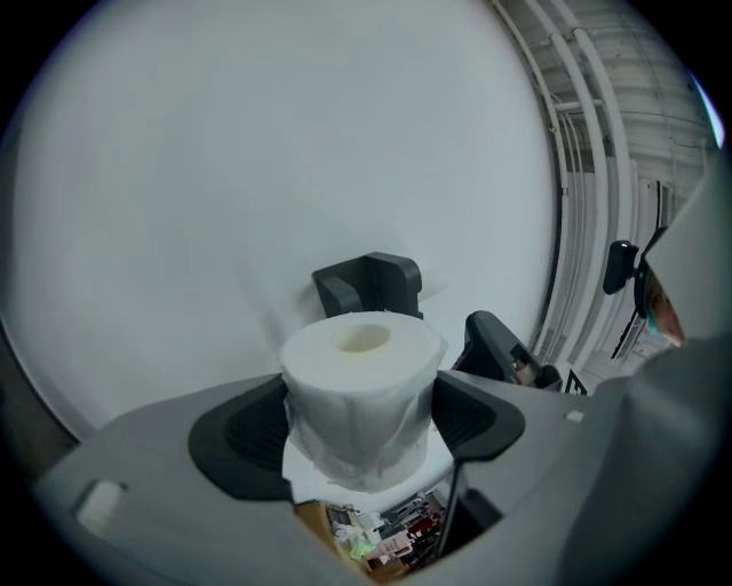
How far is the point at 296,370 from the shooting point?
2.54 inches

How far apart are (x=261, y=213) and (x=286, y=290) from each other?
0.327 feet

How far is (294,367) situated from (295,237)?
17.7 centimetres

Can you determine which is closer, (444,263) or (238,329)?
(238,329)

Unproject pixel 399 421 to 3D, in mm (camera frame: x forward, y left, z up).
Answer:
(61, -14, -54)

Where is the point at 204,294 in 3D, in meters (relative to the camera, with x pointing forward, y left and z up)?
(0.166, 0.198, -0.002)

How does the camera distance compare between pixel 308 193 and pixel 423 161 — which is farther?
pixel 423 161

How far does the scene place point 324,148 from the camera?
179mm

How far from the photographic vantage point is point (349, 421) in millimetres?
57

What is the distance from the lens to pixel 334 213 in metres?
0.21

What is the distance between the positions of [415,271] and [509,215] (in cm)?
50.4

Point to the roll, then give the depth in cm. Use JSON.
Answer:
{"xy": [363, 395], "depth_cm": 5.5}

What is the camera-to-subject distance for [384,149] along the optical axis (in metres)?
0.21

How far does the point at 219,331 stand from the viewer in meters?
0.18

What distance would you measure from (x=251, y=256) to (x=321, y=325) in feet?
0.51

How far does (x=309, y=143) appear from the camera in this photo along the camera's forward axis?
0.17m

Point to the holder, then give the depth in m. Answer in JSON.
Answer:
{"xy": [368, 283], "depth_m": 0.250}

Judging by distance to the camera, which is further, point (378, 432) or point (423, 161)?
point (423, 161)

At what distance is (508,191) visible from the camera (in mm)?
387
